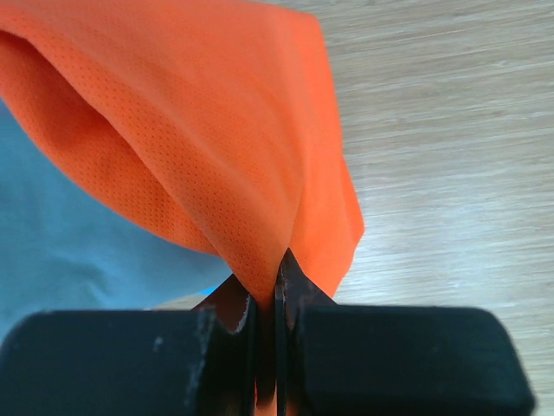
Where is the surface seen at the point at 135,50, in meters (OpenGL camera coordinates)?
(-0.058, 0.064, -0.136)

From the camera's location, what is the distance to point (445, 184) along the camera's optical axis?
340 mm

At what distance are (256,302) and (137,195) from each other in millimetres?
81

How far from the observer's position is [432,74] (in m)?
0.32

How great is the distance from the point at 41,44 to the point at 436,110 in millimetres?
322

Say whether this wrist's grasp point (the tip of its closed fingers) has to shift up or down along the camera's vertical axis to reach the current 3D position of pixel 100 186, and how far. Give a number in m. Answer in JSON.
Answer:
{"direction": "up", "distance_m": 0.028}

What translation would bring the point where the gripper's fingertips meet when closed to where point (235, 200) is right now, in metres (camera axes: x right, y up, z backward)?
(-0.011, 0.021, 0.034)

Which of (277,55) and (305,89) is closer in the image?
(277,55)

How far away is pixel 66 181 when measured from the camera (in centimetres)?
26.5

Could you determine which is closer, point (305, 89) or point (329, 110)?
point (305, 89)

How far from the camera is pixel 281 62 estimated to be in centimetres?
23.0

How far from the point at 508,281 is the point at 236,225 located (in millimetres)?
357

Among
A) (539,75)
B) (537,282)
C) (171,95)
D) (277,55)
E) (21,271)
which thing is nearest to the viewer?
(171,95)

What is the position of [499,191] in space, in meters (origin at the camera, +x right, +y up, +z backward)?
(0.223, 0.019, -0.338)

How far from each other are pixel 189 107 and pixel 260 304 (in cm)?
8.5

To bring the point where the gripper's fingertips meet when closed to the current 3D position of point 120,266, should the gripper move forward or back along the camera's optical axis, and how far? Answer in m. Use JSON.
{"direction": "forward", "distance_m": 0.125}

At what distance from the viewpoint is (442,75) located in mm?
323

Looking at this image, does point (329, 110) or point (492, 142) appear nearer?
point (329, 110)

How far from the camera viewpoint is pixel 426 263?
355mm

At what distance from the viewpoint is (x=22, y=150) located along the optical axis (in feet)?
0.84

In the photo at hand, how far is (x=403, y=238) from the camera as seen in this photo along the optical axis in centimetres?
35.2

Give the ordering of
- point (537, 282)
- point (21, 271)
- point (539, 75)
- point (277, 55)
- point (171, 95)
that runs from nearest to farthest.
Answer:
1. point (171, 95)
2. point (277, 55)
3. point (21, 271)
4. point (539, 75)
5. point (537, 282)

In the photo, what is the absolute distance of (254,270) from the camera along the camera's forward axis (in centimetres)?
10.7

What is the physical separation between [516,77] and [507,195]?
113 mm

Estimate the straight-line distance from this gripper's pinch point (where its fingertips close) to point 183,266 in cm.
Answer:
15.0

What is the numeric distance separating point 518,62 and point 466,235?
0.561 ft

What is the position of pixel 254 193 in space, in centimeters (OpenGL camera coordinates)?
(-0.9, 0.6, -12.7)
